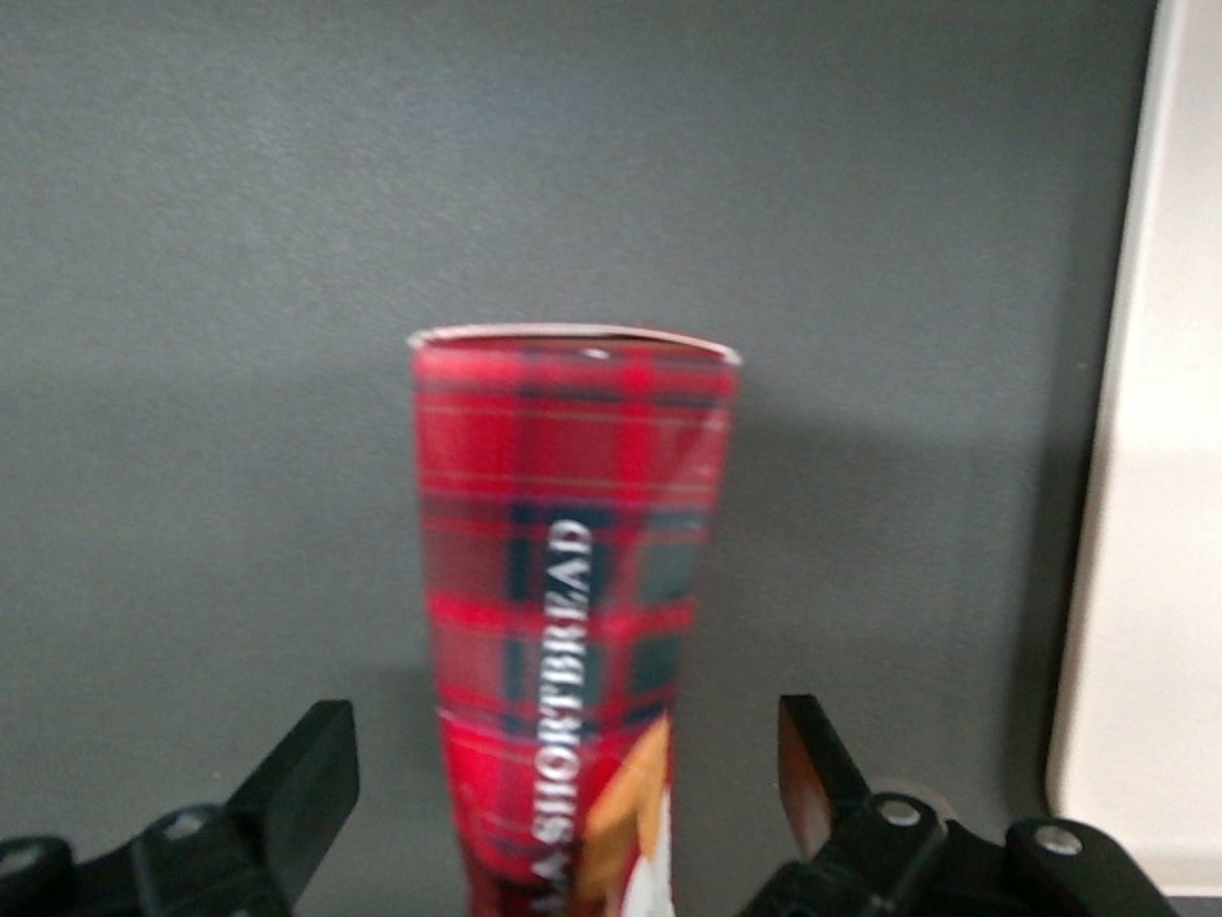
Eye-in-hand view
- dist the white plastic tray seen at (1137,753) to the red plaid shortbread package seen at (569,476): 21.8 cm.
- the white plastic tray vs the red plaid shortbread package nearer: The red plaid shortbread package.
